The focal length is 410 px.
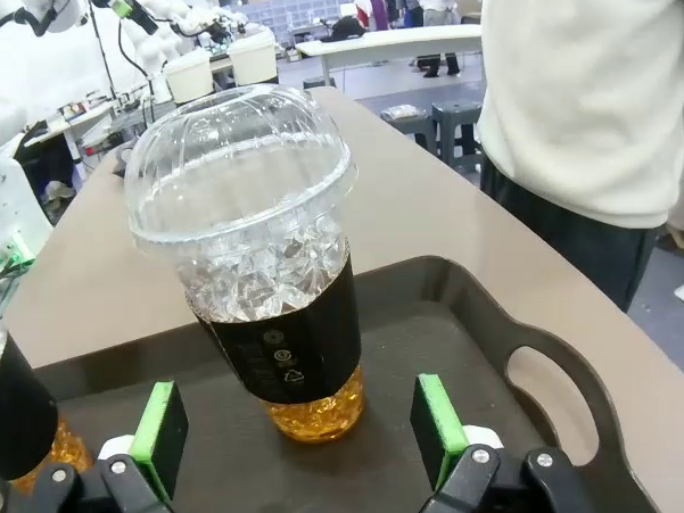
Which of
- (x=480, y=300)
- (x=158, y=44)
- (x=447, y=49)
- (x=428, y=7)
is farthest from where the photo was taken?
(x=428, y=7)

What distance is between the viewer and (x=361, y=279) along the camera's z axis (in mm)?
295

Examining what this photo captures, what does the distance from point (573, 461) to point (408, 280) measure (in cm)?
17.2

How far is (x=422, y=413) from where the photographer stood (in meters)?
0.114

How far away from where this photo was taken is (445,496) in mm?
70

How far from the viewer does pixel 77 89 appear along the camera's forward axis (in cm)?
199.9

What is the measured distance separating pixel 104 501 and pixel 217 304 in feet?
0.274

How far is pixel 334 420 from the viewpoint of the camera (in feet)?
0.682

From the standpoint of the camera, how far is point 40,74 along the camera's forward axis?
172.8cm

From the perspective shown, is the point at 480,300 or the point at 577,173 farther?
the point at 577,173

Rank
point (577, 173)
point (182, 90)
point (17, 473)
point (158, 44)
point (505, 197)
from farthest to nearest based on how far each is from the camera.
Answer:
point (158, 44) → point (182, 90) → point (505, 197) → point (577, 173) → point (17, 473)

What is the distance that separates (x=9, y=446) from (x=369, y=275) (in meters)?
0.258

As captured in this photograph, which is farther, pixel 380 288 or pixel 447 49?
pixel 447 49

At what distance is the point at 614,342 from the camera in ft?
0.776

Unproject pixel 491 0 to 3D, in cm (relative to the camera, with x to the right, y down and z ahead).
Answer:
(18.1, -31.1, 41.0)

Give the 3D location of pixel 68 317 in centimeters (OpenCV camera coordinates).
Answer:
(-28.5, 6.4, 36.2)

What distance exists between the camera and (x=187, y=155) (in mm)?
116

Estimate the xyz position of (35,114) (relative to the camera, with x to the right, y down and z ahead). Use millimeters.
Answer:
(-1722, -806, 1766)

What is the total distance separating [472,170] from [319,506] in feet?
8.138

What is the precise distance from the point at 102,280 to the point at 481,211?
41.7 cm

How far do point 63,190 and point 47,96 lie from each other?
1058 millimetres

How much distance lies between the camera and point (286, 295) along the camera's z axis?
0.148 m

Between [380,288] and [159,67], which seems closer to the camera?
[380,288]
